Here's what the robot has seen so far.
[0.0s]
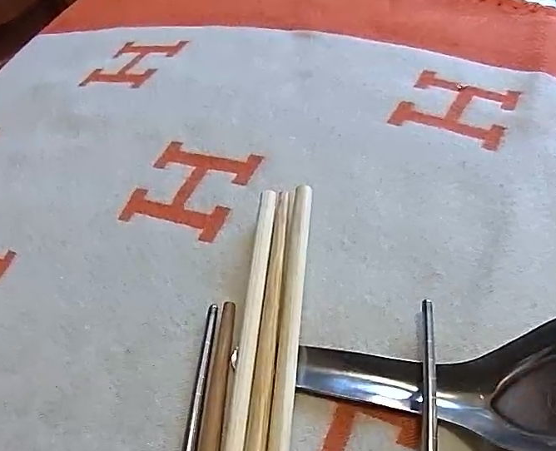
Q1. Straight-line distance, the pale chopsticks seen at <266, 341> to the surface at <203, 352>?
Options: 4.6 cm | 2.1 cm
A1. 2.1 cm

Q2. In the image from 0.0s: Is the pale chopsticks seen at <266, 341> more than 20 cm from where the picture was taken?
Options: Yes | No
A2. No

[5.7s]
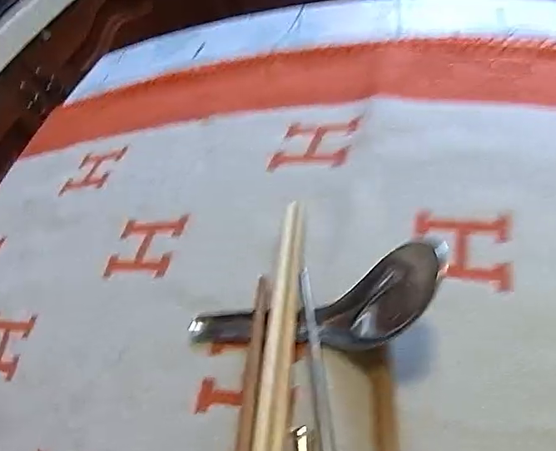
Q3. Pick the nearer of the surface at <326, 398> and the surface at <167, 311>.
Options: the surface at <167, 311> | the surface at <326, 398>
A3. the surface at <326, 398>

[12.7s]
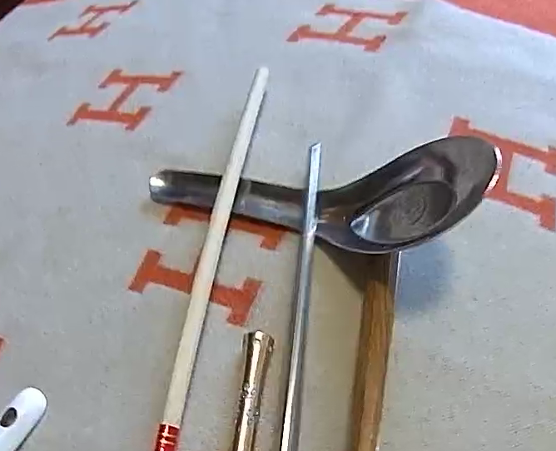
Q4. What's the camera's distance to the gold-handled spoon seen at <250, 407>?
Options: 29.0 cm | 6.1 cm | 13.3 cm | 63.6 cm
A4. 13.3 cm

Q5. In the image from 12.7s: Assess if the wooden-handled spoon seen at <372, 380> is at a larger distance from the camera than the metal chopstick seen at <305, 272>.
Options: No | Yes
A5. No

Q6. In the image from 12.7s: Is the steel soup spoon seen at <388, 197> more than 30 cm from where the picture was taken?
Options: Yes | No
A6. No

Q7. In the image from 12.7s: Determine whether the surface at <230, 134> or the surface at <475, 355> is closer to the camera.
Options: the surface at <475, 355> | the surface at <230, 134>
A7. the surface at <475, 355>

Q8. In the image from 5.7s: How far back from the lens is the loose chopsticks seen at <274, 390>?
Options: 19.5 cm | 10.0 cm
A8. 19.5 cm

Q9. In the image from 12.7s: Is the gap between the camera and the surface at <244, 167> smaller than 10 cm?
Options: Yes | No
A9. No

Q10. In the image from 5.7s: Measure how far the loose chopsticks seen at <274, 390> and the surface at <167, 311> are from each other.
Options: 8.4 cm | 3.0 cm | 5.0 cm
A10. 8.4 cm

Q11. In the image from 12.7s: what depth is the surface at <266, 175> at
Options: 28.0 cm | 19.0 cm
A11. 19.0 cm

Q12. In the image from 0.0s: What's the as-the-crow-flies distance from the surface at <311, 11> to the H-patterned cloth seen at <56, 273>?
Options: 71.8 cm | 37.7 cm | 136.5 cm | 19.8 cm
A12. 19.8 cm

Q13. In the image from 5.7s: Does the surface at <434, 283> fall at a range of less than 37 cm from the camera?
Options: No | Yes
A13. Yes

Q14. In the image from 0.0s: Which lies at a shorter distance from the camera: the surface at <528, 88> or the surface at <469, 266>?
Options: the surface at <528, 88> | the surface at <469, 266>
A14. the surface at <469, 266>

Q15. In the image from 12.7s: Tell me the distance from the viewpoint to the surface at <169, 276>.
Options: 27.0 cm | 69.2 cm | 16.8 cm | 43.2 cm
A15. 16.8 cm

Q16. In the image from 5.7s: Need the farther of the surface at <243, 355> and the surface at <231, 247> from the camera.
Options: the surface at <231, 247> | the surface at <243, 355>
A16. the surface at <231, 247>

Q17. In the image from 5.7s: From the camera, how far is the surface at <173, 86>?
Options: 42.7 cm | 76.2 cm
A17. 42.7 cm

